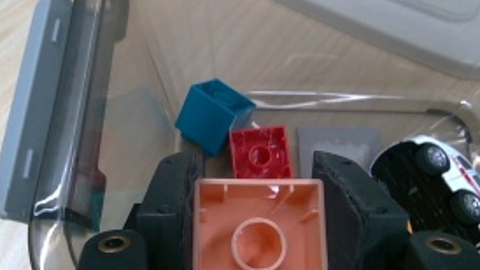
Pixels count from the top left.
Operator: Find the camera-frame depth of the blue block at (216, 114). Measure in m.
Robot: 0.212 meters.
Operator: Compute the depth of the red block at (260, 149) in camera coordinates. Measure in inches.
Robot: It's about 8.3 inches away.
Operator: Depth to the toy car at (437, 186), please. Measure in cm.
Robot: About 19.0 centimeters.
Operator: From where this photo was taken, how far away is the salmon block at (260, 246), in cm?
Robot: It's 9.1 centimeters away.
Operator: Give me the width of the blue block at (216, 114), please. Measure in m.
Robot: Close to 0.031 meters.
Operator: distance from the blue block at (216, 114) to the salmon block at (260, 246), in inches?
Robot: It comes to 5.1 inches.
